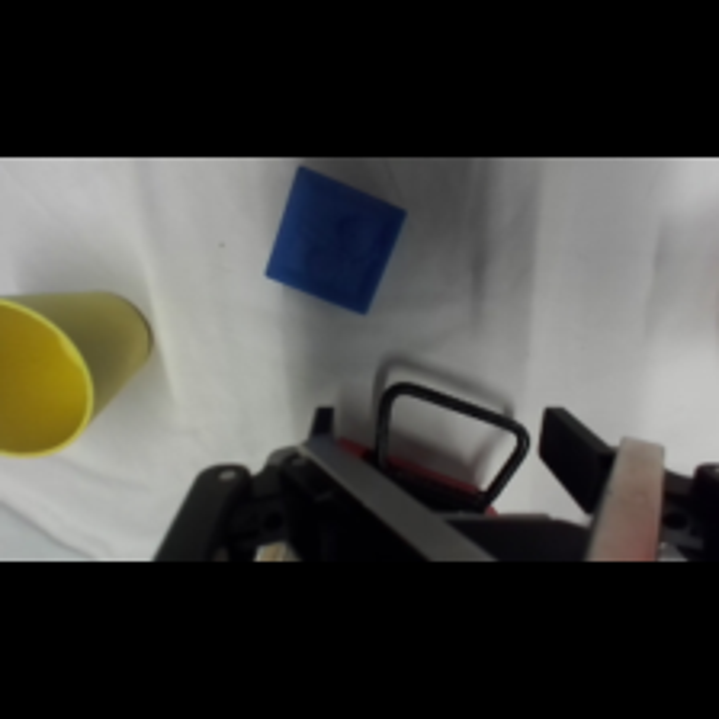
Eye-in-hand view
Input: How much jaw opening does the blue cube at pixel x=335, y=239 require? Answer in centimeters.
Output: 5.6 centimeters wide.
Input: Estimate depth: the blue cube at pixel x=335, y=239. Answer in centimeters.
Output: Around 19.7 centimeters.
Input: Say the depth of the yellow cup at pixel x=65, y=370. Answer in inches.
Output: Depth: 9.9 inches.
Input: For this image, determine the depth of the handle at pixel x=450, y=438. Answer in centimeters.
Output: Somewhere near 28.6 centimeters.
